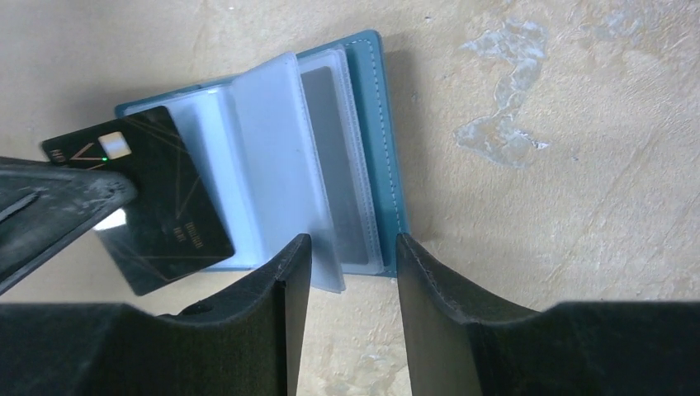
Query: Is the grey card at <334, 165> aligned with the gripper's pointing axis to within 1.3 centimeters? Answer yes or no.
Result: No.
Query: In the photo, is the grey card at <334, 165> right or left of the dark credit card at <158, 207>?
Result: right
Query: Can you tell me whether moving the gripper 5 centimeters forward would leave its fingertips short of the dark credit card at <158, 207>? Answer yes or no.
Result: No.
